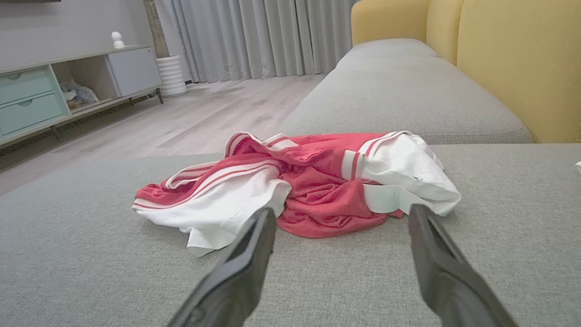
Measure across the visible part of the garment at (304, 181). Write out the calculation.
Actual span ≈ 30.4 cm
Edges: (132, 206), (439, 162)
Span in pixels = √((439 − 132)² + (206 − 162)²) = 310 px
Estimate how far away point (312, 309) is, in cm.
22.4
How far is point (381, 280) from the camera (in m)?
0.239
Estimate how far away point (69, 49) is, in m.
2.443
